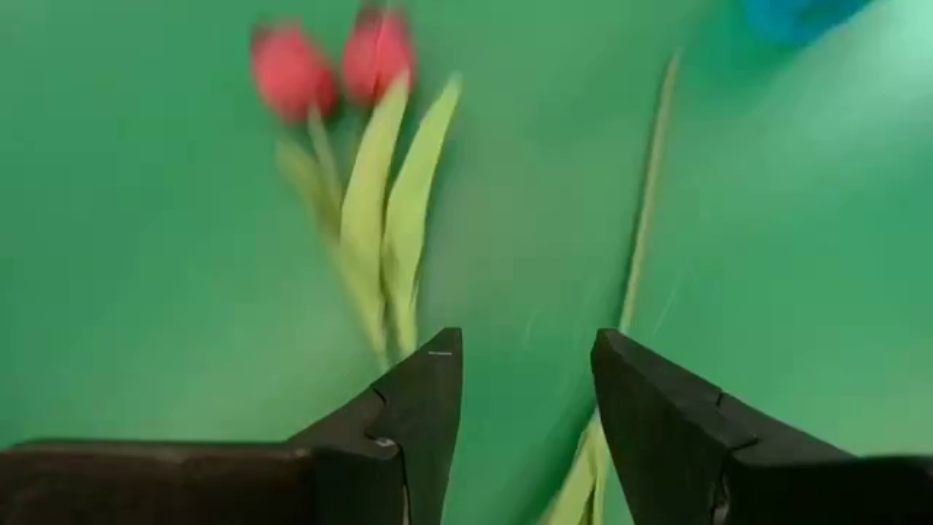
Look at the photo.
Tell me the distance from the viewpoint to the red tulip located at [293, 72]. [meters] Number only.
0.200
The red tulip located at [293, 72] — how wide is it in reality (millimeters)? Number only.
31
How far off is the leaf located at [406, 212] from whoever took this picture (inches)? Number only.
8.7
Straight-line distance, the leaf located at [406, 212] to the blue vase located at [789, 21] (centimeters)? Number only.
22.7
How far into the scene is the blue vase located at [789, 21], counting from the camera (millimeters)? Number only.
248
